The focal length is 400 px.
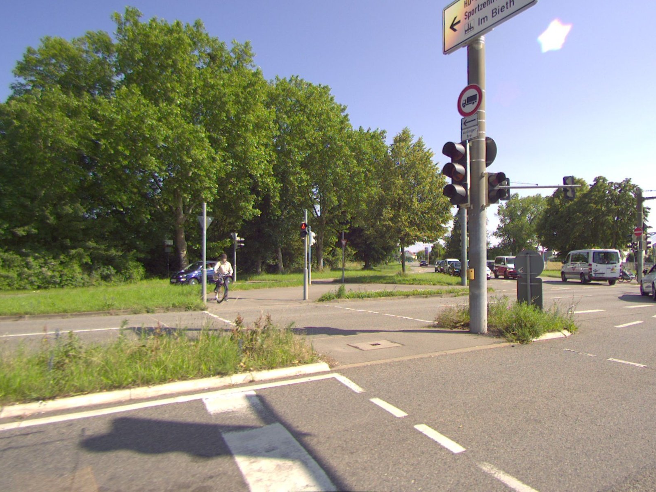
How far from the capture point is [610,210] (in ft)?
181

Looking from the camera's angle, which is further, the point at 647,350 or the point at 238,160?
the point at 238,160

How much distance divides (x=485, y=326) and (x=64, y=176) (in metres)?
22.0

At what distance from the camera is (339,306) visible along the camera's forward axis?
12552 millimetres

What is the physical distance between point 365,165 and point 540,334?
30.0 metres

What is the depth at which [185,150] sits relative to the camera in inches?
888

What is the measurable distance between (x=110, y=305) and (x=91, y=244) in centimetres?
1181

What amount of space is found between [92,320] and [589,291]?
18.5 m

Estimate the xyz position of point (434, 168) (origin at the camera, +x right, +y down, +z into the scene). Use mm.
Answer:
(7378, -5141, 27695)

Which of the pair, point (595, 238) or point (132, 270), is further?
point (595, 238)

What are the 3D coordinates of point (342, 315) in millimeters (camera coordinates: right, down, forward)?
(385, 1688, 10244)

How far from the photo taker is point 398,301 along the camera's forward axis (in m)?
14.0

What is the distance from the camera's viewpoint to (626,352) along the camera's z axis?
5959mm

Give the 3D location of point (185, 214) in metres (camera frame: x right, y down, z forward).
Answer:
(-10.04, -2.15, 28.87)

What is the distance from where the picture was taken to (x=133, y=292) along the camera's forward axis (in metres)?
14.1

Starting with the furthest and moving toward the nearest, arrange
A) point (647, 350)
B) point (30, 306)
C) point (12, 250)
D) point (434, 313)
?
point (12, 250)
point (30, 306)
point (434, 313)
point (647, 350)

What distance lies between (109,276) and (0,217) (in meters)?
5.72

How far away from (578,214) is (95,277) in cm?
6012

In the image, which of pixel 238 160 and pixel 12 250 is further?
pixel 238 160

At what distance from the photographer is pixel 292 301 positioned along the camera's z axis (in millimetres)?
14753

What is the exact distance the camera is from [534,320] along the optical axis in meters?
7.13

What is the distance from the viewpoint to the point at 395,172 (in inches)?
1150

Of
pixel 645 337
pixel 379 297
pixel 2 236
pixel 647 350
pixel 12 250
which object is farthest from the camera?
pixel 2 236
